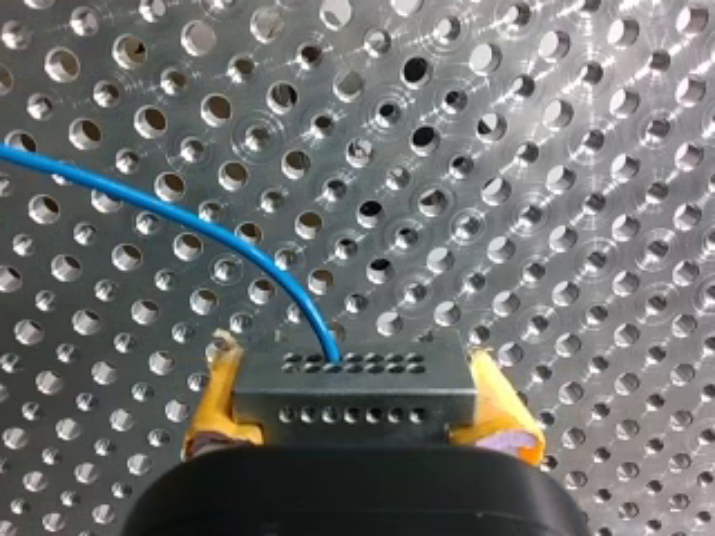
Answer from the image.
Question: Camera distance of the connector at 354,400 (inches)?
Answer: ~4.7 in.

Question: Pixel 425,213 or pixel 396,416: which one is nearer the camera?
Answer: Pixel 396,416.

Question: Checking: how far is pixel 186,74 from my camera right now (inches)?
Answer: ~7.7 in.

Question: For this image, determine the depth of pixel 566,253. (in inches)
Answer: ~8.8 in.

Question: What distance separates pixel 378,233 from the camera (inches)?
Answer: ~8.5 in.

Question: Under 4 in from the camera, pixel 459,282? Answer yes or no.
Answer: No.

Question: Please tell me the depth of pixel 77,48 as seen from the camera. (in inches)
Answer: ~7.5 in.

